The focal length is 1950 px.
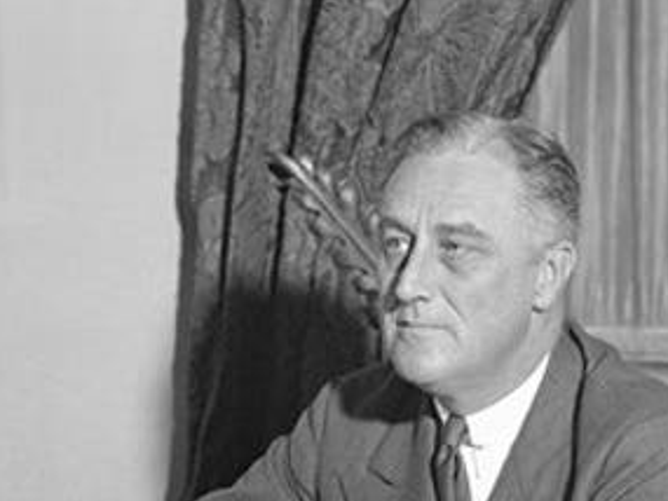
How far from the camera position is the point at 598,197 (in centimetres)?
373

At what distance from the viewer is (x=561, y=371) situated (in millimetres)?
2686

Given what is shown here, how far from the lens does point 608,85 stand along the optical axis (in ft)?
12.2

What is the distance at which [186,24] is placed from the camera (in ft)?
13.6

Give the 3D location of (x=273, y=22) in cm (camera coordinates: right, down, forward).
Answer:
(-12, -45, 384)

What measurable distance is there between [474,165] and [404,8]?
1.17 meters

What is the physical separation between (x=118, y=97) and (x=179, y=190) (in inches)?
9.7

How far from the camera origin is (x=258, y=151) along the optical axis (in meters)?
3.87

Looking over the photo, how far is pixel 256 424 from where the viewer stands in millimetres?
3934

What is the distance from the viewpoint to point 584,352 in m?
2.72

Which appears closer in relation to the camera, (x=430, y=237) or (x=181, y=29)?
(x=430, y=237)

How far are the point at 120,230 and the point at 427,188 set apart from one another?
5.83ft

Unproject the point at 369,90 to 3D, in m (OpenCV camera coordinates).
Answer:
(0.07, -0.31, 3.72)

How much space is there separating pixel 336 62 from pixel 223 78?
294mm

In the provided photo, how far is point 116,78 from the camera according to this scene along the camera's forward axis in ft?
13.8

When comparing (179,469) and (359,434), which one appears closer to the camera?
(359,434)

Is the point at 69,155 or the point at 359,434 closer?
the point at 359,434

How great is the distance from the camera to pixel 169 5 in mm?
4160

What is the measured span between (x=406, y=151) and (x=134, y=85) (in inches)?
65.9

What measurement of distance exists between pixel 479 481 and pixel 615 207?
1161 millimetres

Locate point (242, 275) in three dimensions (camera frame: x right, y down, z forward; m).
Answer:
(-0.18, 0.05, 3.88)
